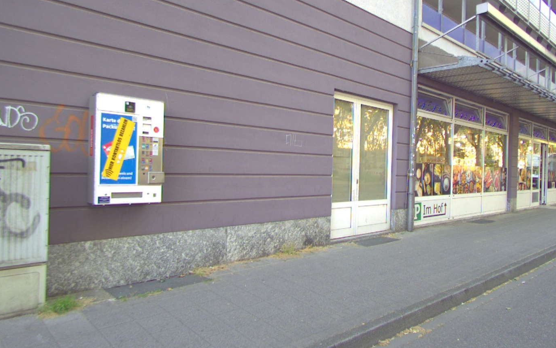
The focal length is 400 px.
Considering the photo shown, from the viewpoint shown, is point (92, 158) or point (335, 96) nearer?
point (92, 158)

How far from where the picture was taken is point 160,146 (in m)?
4.15

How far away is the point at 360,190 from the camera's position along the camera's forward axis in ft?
24.1

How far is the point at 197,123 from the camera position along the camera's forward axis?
483 cm

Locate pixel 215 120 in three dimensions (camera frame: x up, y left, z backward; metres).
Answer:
(0.63, 0.77, -5.00)

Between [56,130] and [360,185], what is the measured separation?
5.07 m

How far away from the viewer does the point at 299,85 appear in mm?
5988

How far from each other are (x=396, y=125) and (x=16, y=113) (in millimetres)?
6344

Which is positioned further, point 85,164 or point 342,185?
point 342,185

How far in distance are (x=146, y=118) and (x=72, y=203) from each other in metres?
1.06

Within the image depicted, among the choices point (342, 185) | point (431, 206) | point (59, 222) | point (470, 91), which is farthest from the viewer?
point (470, 91)

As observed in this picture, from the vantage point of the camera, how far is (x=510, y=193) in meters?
12.4

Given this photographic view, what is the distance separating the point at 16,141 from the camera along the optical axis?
3467mm

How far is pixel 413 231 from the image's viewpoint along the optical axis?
786 cm

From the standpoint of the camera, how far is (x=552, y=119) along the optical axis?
14993 millimetres

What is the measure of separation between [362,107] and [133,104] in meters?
4.35

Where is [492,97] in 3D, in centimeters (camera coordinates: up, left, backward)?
(204, -596, -1102)

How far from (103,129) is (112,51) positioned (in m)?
0.85

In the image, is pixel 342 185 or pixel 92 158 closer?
pixel 92 158

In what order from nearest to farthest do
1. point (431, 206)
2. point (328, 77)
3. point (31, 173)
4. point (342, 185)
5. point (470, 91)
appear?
1. point (31, 173)
2. point (328, 77)
3. point (342, 185)
4. point (431, 206)
5. point (470, 91)

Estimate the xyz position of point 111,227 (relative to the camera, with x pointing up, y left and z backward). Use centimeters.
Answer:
(-52, 171, -418)

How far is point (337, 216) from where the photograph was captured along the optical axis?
6.83 m

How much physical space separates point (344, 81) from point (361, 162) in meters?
1.50
